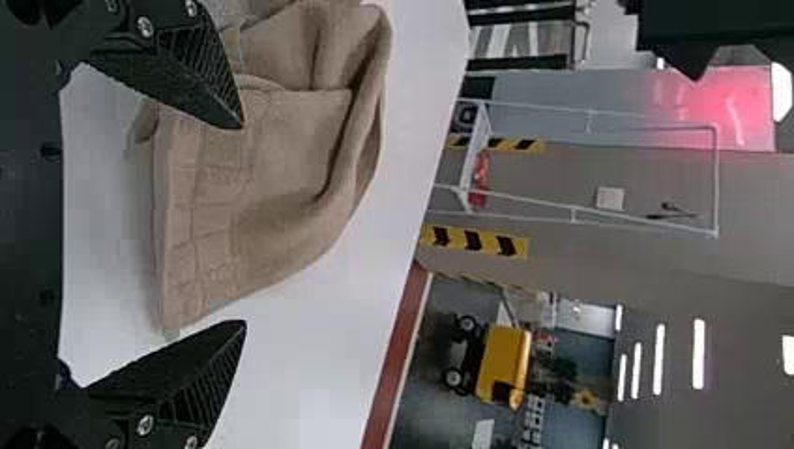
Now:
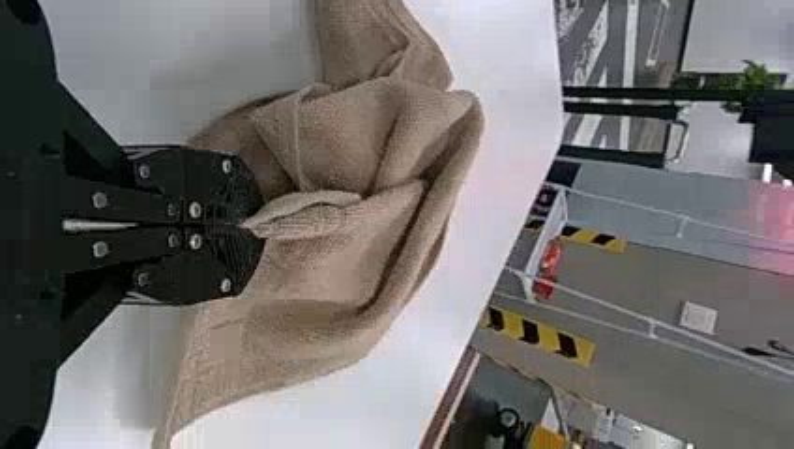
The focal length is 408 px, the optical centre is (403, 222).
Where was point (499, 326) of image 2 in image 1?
[445, 241]
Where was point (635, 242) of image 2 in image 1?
[554, 141]
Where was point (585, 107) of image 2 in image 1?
[493, 18]
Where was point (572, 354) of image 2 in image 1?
[511, 252]
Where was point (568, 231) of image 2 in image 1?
[493, 142]
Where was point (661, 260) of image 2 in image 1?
[576, 154]
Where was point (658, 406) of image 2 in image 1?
[587, 280]
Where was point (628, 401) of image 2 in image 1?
[563, 279]
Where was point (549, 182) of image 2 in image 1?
[469, 98]
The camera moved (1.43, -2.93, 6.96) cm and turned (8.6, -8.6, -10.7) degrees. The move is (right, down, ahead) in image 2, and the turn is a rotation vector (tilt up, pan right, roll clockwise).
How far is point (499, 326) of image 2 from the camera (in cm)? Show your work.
In image 1: (445, 241)
Lens distortion: small
Without the rotation = (445, 241) rotated by (-8.6, 8.6, 10.7) degrees = (499, 318)
Shift in y = 318 - 326 = -8 px, too small to triangulate
Depth by eye ≈ 219.3 cm
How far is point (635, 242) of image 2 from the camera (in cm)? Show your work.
In image 1: (554, 141)
Lens distortion: small
Without the rotation = (554, 141) rotated by (-8.6, 8.6, 10.7) degrees = (633, 236)
Shift in y = 236 - 242 = -6 px, too small to triangulate
Depth by eye ≈ 216.2 cm
